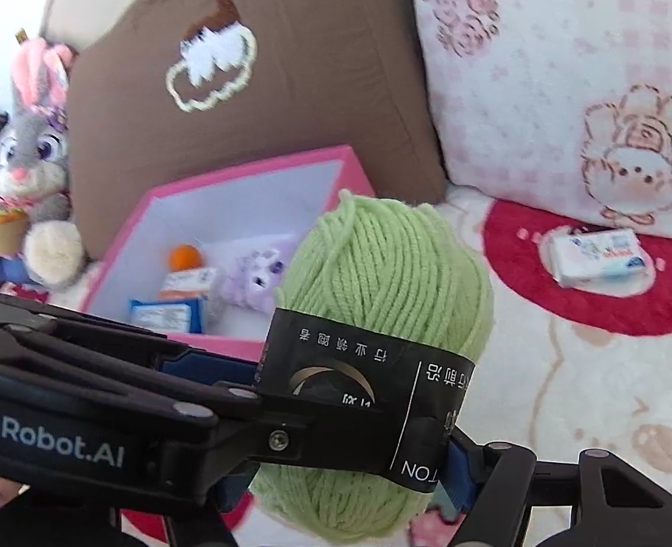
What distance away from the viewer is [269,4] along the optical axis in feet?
1.200

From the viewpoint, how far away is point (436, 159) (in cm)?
44.7

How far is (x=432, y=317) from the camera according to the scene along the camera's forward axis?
0.393 ft

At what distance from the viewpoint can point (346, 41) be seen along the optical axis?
366 mm

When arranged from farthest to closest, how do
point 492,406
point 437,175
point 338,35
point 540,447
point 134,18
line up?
point 134,18 > point 437,175 > point 338,35 > point 492,406 > point 540,447

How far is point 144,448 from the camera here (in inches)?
2.47

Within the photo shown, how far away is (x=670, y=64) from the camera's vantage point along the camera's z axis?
239mm

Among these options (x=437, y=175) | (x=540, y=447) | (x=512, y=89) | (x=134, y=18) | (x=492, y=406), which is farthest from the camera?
(x=134, y=18)

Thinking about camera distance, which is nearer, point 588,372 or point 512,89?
point 588,372

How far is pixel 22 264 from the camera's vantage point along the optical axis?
0.680 metres

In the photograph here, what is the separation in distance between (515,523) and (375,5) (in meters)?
0.411

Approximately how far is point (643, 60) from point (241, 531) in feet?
1.615

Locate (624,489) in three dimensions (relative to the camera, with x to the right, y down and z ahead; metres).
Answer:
(0.057, 0.040, 0.065)

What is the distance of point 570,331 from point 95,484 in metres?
0.341

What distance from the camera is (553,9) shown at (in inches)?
10.44

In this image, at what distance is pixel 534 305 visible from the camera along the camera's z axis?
0.342 m

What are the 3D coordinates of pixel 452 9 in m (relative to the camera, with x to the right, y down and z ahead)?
(0.094, -0.223, 0.312)

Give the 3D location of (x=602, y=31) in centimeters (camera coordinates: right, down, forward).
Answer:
(19.9, -19.2, 25.6)

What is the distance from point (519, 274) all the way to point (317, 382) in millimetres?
303

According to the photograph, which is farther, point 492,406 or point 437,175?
point 437,175

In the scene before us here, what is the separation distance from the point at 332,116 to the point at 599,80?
0.806 ft

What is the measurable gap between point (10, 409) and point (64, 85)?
0.854 meters
